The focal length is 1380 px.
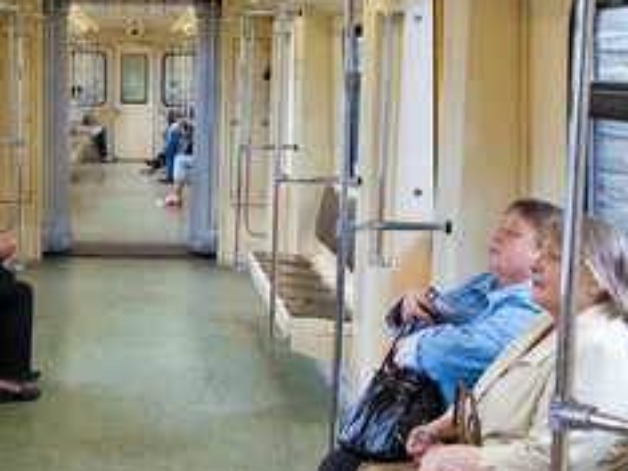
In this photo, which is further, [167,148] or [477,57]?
[167,148]

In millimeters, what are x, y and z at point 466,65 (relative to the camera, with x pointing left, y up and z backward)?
(-564, 634, -5311)

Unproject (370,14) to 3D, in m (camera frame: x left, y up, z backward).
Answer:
(-0.25, 1.02, -6.50)

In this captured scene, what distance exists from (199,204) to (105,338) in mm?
4403

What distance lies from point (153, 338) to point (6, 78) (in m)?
4.11

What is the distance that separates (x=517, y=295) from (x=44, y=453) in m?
3.03

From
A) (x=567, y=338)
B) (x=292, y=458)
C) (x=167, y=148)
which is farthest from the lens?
(x=167, y=148)

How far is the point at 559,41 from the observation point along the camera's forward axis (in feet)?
16.7

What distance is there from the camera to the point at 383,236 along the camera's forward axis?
21.0 feet

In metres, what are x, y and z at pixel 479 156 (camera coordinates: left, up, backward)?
(-0.62, 0.30, -5.36)

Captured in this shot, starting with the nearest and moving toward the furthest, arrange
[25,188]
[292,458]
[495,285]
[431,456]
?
1. [431,456]
2. [495,285]
3. [292,458]
4. [25,188]

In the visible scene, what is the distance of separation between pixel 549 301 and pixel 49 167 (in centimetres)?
1012

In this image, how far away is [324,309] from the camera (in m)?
8.16

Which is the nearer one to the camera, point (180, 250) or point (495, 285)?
point (495, 285)

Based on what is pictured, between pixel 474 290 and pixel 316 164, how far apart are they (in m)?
5.86

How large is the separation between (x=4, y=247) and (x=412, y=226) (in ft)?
10.9

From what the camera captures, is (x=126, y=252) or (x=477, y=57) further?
(x=126, y=252)

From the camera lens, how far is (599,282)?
341cm

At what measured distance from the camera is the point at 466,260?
542 centimetres

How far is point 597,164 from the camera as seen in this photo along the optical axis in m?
4.88

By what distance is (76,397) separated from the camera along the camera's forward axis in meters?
7.59

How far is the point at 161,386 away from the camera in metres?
7.91

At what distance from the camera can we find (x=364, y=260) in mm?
6437
